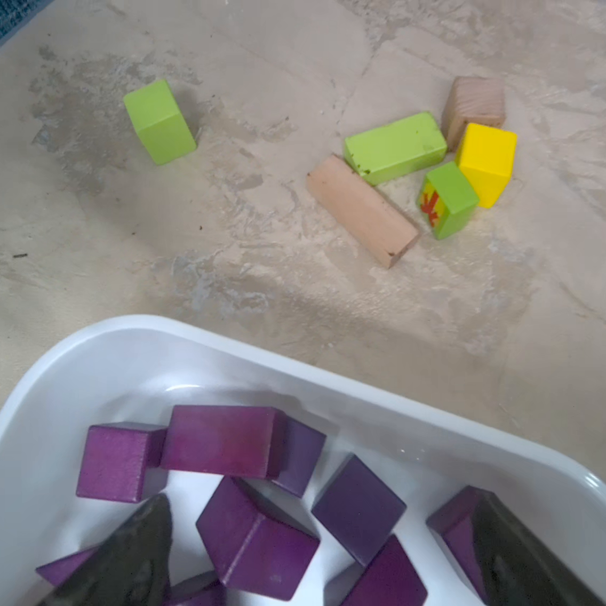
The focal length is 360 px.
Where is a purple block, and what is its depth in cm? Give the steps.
Location: (124, 445)
Opposite edges: (84, 454), (151, 467)
Apparent size = sqrt((151 - 84)**2 + (467 - 454)**2) = 68 px
Real size ~ 3.2 cm
Distance = focal length * real size / apparent size = 360 * 3.2 / 68 = 16.9 cm
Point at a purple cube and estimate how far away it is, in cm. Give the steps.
Location: (259, 545)
Opposite edges: (203, 510), (299, 582)
Apparent size = sqrt((299 - 203)**2 + (582 - 510)**2) = 120 px
Real size ~ 5.6 cm
Distance = focal length * real size / apparent size = 360 * 5.6 / 120 = 16.8 cm
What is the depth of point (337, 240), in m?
0.228
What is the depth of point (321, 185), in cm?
22.3
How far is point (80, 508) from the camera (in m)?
0.190
